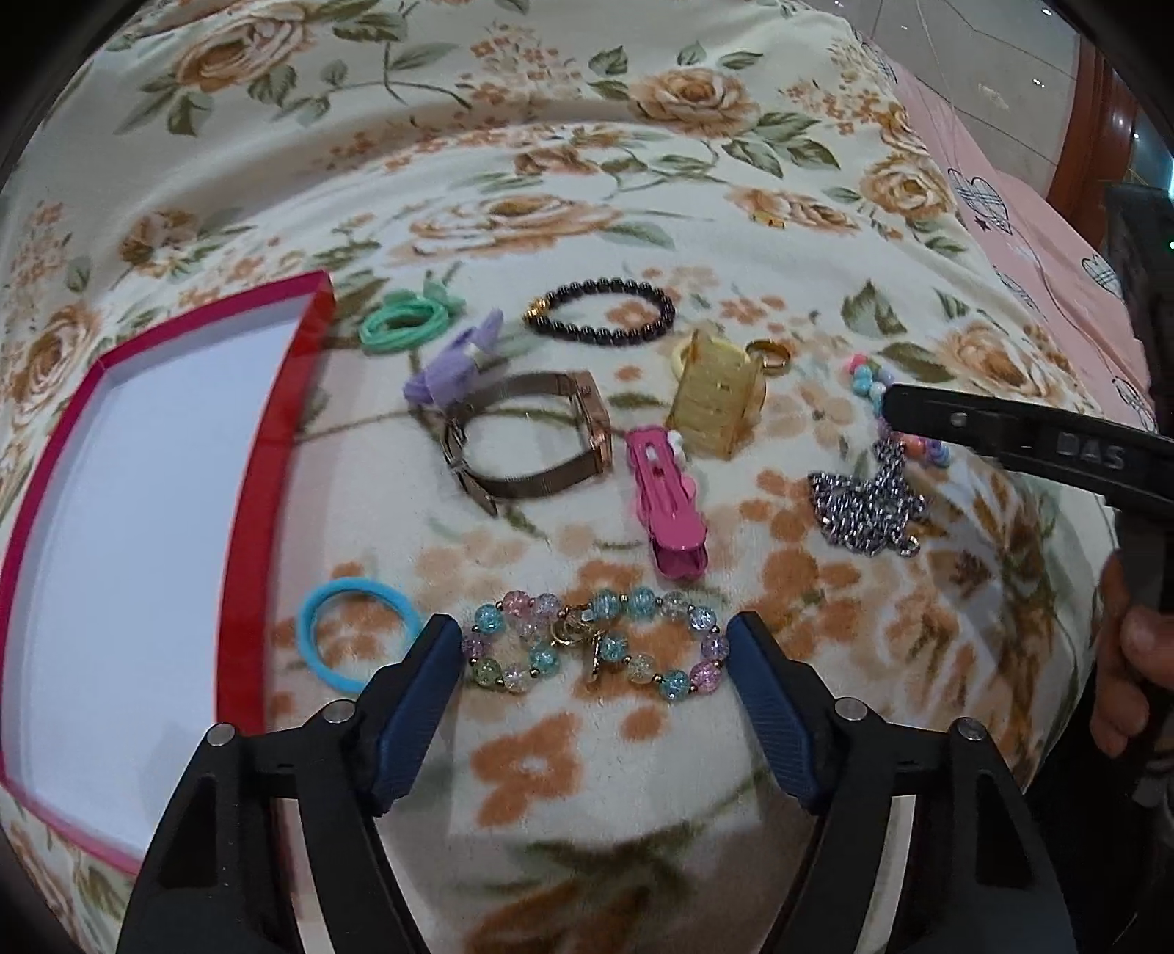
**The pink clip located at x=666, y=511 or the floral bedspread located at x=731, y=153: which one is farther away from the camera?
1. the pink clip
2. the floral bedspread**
2

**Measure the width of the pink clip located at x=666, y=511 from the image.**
1.7 cm

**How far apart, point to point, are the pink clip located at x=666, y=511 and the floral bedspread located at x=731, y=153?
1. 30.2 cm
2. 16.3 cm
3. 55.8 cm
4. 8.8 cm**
3

